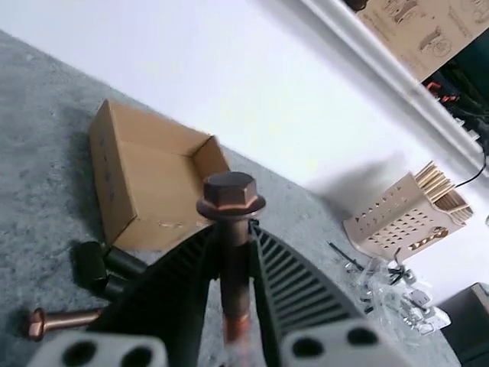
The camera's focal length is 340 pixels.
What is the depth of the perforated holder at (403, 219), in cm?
62.2
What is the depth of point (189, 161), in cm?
47.0
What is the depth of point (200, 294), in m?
0.098
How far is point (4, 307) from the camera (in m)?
0.223
